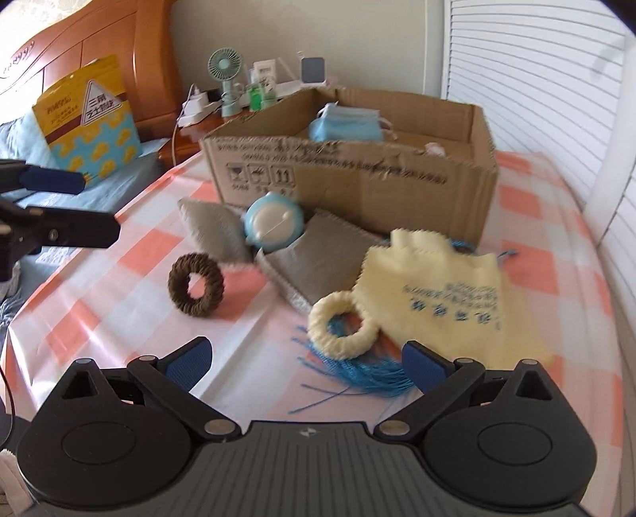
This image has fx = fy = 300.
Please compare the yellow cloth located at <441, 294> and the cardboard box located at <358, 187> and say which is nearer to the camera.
the yellow cloth
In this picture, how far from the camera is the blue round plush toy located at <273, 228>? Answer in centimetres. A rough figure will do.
21 cm
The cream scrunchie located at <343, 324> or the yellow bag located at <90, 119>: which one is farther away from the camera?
the yellow bag
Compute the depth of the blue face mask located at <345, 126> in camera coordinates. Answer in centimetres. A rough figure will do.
29 cm
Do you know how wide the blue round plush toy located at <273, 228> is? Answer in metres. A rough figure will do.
0.04 m
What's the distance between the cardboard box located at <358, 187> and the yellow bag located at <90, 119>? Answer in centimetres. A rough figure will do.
71 cm
